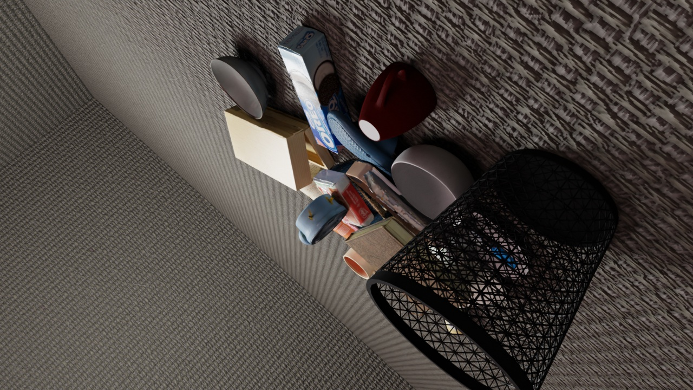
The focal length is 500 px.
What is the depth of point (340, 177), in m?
0.958
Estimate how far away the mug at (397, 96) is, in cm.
65.3
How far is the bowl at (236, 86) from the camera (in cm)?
101.0
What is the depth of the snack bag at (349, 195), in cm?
91.4
